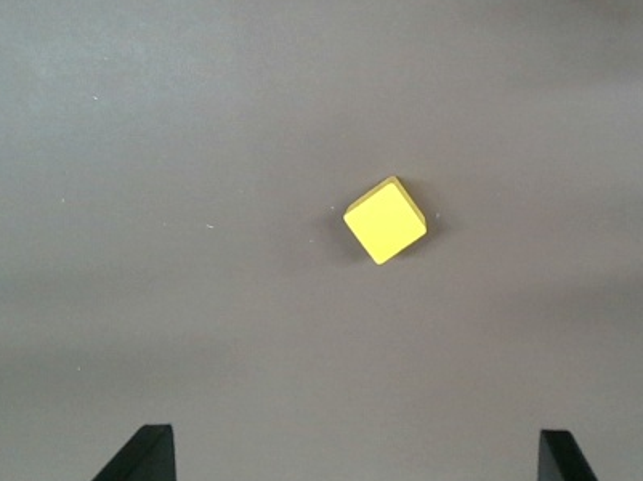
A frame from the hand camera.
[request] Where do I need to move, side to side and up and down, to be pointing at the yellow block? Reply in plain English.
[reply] Roughly 0.001 meters right and 0.018 meters up.
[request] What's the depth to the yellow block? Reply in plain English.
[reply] It's about 0.488 meters away.
